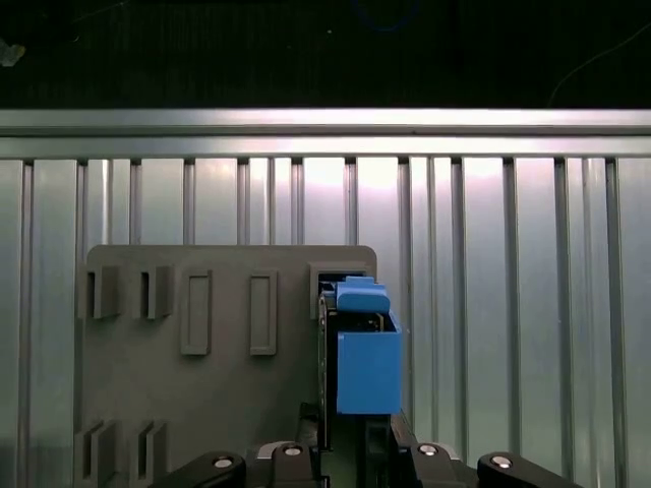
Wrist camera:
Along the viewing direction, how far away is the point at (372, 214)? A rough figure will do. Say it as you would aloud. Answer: two hundred ninety-eight millimetres
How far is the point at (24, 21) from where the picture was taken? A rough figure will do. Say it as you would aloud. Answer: one thousand one hundred nine millimetres
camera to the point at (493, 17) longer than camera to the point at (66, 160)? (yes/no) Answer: yes
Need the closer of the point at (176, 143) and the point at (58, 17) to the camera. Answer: the point at (176, 143)
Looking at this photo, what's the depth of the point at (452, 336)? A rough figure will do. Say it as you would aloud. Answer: two hundred ninety-eight millimetres
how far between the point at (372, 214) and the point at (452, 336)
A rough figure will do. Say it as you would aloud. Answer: one hundred eight millimetres
